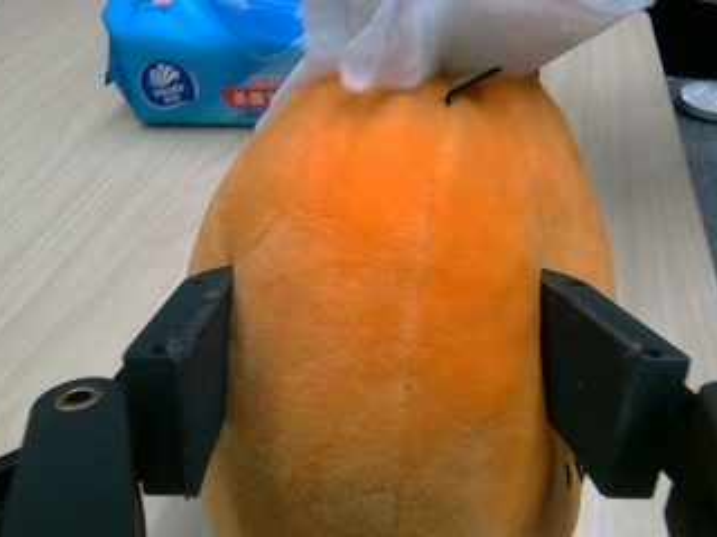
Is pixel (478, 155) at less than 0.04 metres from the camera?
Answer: No.
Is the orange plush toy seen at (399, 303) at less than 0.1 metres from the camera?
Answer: Yes.
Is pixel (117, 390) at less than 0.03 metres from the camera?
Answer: No.
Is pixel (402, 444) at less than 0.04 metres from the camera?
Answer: No.
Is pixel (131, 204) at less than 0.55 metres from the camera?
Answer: Yes.
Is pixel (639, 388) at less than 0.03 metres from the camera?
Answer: No.
